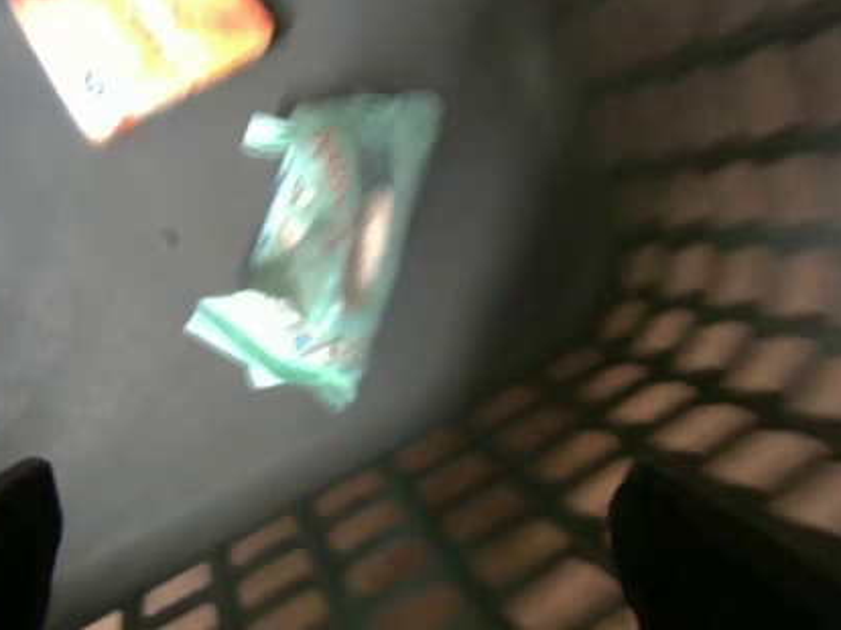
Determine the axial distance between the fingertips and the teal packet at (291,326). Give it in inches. 6.5 inches
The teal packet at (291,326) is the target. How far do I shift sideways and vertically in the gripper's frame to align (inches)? 0.7 inches to the left; 2.8 inches down
